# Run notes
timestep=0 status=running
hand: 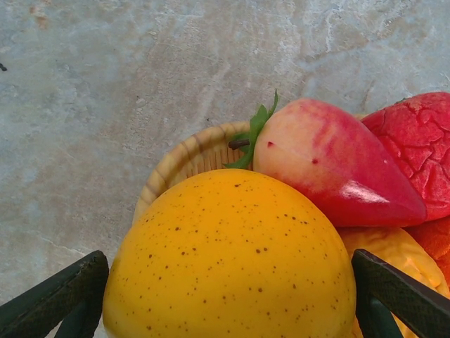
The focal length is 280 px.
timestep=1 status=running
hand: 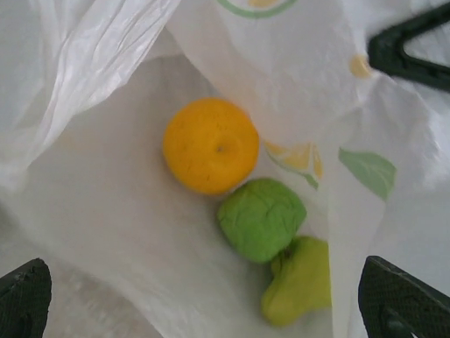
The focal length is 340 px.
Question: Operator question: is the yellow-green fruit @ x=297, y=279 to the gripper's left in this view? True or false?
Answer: false

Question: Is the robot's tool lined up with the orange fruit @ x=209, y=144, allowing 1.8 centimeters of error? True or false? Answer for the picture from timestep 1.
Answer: false

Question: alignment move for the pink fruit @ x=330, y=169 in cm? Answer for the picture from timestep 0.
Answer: right: 3.6 centimeters; up: 3.0 centimeters

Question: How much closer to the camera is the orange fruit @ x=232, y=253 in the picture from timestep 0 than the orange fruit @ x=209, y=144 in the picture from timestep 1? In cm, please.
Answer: 19.7 centimeters

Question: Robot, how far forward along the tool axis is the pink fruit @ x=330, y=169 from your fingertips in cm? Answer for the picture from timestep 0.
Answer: 1.5 centimeters

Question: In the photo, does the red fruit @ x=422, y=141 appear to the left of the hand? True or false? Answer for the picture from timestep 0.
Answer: false

